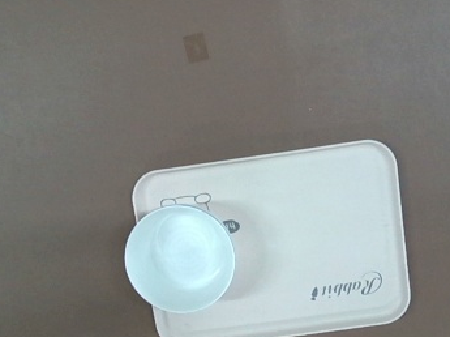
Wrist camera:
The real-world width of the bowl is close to twelve centimetres.
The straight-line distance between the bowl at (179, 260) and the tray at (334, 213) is nineteen centimetres.
